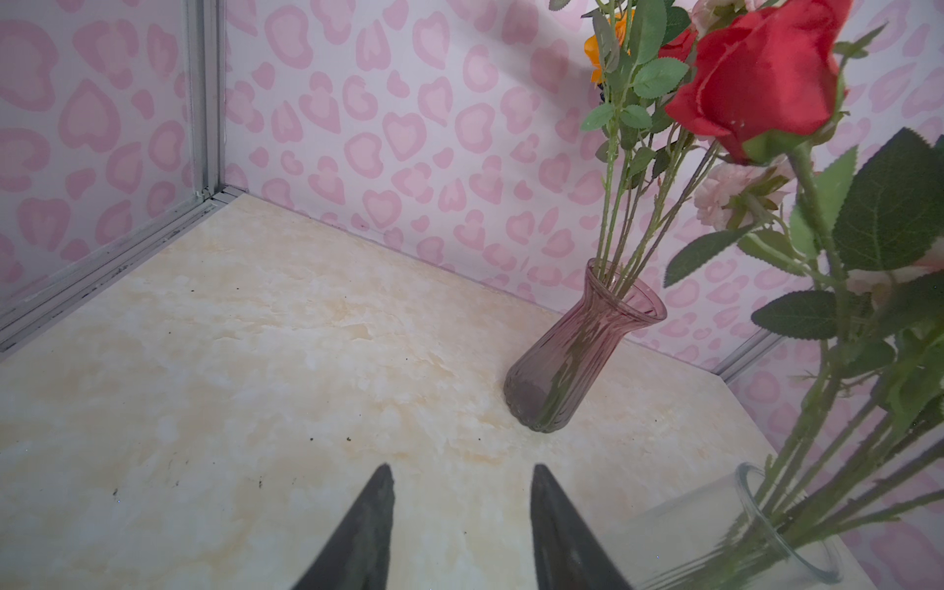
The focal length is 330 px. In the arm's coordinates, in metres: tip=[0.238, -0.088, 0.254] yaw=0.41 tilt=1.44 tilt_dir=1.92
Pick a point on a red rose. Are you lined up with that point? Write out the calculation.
Red rose: at (761, 76)
Where the gripper would land, going straight down: below the picture
Gap right in the picture ≈ 0.070 m
Gap up in the picture ≈ 0.095 m
Picture right, in the arm's axes = (cos(yaw), sin(yaw)) = (cos(0.41), sin(0.41)) = (0.917, 0.399)
Picture up, in the arm's axes = (-sin(yaw), cos(yaw)) = (-0.399, 0.917)
Move = gap right × picture right + gap up × picture up = 0.070 × (0.917, 0.399) + 0.095 × (-0.399, 0.917) = (0.026, 0.115) m
New position = tip + move = (0.238, -0.088) + (0.026, 0.115) = (0.264, 0.027) m
Distance to move = √(0.026² + 0.115²) = 0.118 m
Lined up (within 0.02 m)? 0.118 ≥ 0.02, so no
